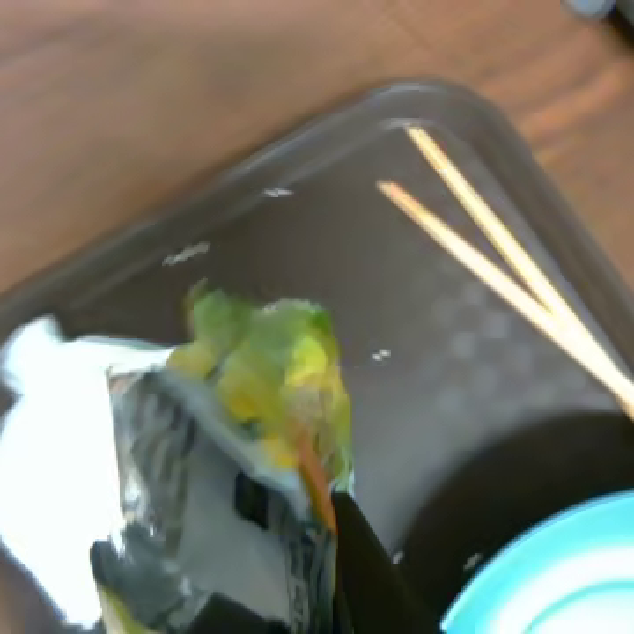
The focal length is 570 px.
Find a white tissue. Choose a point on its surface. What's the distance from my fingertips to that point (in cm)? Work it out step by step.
Where the fingertips would meet: at (305, 519), depth ≈ 9.5 cm
White tissue: at (43, 493), depth ≈ 24.1 cm
Forward = object depth - fingertip depth = 24.1 - 9.5 = 14.6 cm
Right of the fingertips ≈ -11.3 cm
Down from the fingertips ≈ 4.1 cm
Total distance = √(forward² + right² + down²) = √(14.6² + (-11.3)² + 4.1²) = 18.9 cm
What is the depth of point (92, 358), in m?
0.253
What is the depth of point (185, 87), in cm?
29.6
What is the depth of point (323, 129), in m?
0.281
